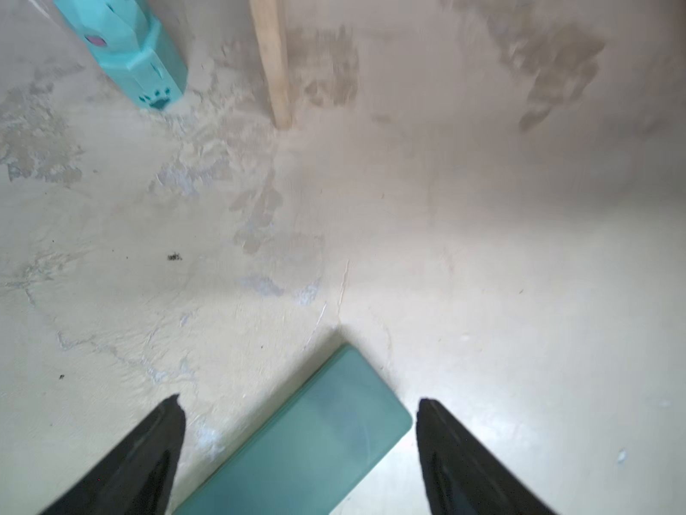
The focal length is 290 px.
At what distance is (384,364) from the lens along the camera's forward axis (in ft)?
0.809

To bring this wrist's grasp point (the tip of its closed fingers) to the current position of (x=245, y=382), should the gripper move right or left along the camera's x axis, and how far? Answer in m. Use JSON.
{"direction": "left", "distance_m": 0.068}

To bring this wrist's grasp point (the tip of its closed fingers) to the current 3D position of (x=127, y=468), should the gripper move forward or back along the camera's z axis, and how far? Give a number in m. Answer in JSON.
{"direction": "back", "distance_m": 0.033}

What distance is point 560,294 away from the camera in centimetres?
26.9

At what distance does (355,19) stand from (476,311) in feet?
0.913

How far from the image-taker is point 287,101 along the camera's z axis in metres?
0.218

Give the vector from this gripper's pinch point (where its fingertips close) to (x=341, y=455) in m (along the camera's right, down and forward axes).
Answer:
(0.011, 0.088, 0.121)

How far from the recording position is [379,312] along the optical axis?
25.0cm

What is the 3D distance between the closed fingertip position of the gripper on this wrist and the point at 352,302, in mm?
155

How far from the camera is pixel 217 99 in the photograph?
0.255 metres

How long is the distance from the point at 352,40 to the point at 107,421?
38.6 centimetres

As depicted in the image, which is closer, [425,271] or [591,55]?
[425,271]

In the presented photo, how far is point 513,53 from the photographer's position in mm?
293

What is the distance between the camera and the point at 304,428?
216 millimetres

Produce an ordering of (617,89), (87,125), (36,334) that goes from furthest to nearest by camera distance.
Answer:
(617,89), (87,125), (36,334)

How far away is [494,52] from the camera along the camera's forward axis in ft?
0.955

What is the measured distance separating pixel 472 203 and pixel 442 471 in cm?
22.3

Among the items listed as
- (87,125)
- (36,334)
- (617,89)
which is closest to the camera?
(36,334)

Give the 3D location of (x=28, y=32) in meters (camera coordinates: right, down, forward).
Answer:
(-0.316, -0.213, 0.241)

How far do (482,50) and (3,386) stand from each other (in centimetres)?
51.4

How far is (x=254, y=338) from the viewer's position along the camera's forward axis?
236 millimetres

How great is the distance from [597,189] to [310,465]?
12.70 inches

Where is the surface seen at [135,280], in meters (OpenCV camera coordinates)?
(-0.181, 0.019, 0.228)

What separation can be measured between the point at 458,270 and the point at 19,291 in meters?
0.383

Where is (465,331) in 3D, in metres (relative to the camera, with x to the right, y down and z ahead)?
(0.099, 0.057, 0.257)

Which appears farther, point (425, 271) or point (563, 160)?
point (563, 160)
